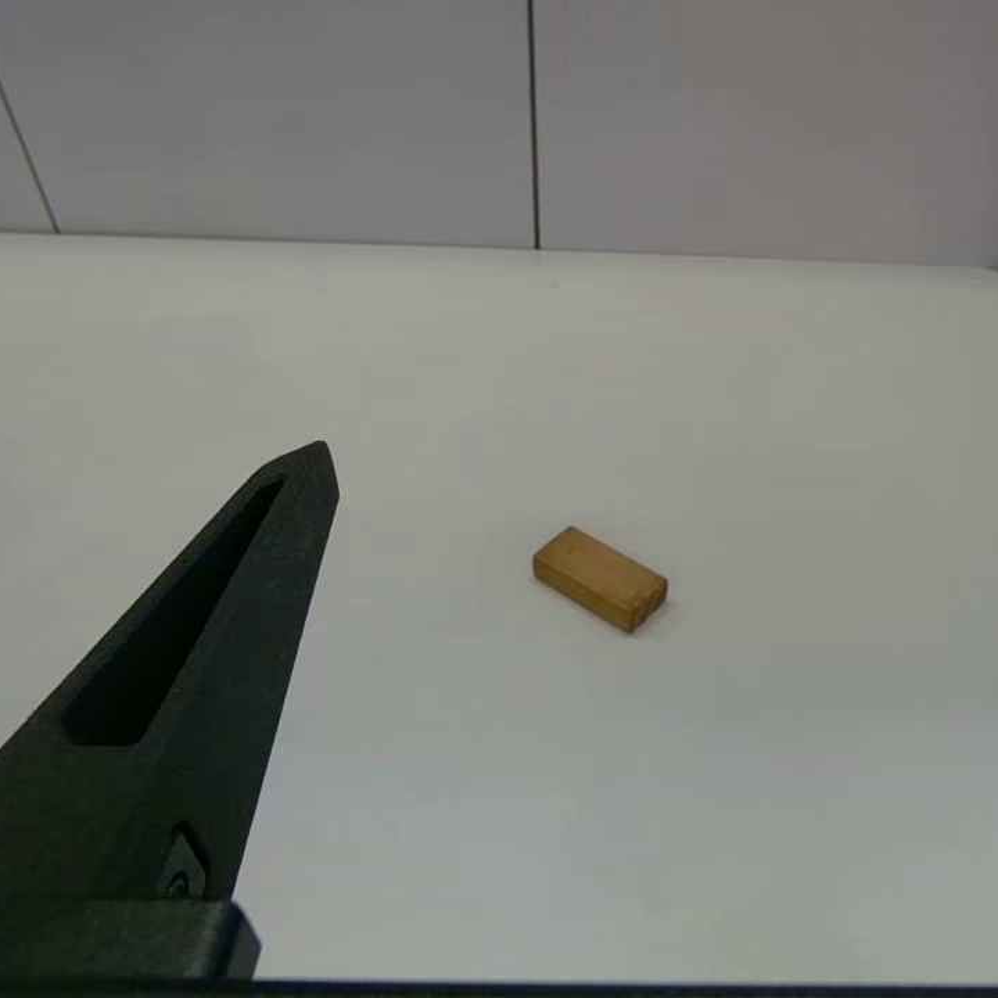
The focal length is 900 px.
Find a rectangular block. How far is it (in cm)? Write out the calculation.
Position in the image: (584, 570)
Edges: (544, 547), (655, 610)
Apparent span = √((655 − 544)² + (610 − 547)²) = 128 px
Physical span ≈ 6.4 cm
Distance = focal length × physical span / apparent span = 900 × 6.4 / 128 = 45.0 cm
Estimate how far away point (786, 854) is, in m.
0.33
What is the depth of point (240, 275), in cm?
69.2
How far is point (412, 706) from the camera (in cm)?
38.3
